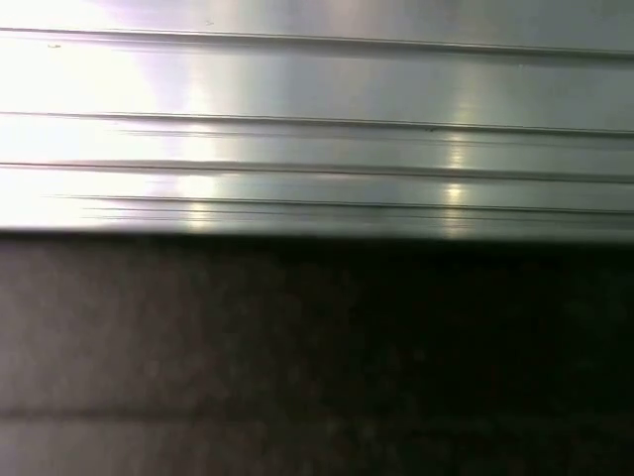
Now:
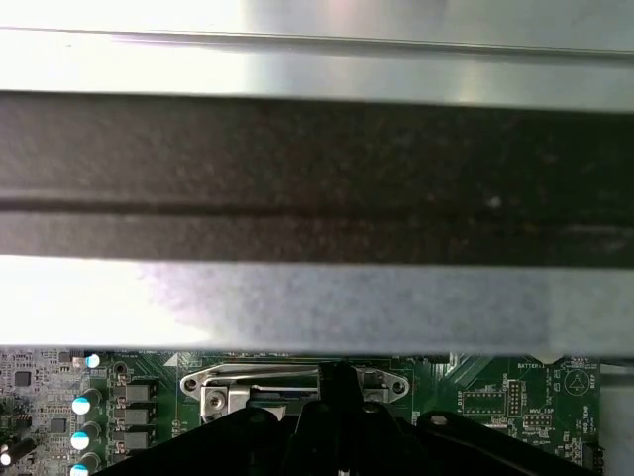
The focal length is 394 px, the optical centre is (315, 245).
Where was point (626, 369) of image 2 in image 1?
out of view
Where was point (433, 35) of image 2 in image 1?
[446, 36]
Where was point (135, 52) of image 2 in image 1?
[128, 54]
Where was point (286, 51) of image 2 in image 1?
[290, 53]
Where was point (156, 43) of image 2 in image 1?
[151, 45]
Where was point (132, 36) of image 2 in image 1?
[125, 37]
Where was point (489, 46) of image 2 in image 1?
[507, 48]
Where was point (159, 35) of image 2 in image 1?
[155, 36]
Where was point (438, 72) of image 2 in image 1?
[452, 77]
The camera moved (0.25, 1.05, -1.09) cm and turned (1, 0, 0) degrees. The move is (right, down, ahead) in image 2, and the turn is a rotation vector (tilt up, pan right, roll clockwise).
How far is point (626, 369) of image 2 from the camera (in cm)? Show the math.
In image 1: out of view, so can't triangulate
Estimated depth ≈ 19.8 cm
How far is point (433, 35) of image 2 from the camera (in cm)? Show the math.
In image 1: (446, 36)
Lens distortion: small
Without the rotation = (446, 36) rotated by (-1, 0, 0) degrees = (445, 45)
Parallax in x = 445 - 433 = 12 px
Pixels from centre = 445 - 315 = 130 px
Depth = (focal length × move right - pixels from centre × move ahead) / parallax = (394 × 0.25 - 130 × (-1.09)) / 12 = (98.5 - (-141.7)) / 12 = 240.2 / 12 = 20.0 cm
